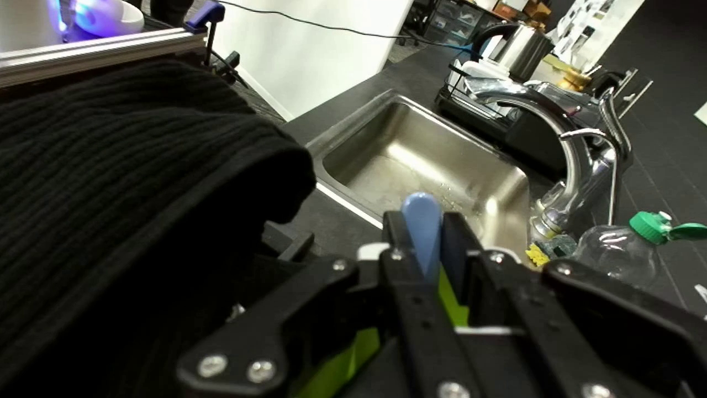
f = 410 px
- measured depth of the spot at pixel (275, 95): 83.7 inches
- distance from camera to the spot at pixel (668, 234): 12.5 inches
- range the spot at pixel (327, 90) to the spot at pixel (418, 140): 36.2 inches
- the spot at pixel (327, 90) z distance from camera: 71.7 inches
- the spot at pixel (300, 108) rearward offset from the spot at pixel (25, 62): 61.5 inches
- measured distance the spot at pixel (275, 95) to the spot at pixel (25, 62): 68.4 inches
- the spot at pixel (418, 140) camera range: 39.9 inches
- depth at the spot at pixel (259, 283): 10.2 inches
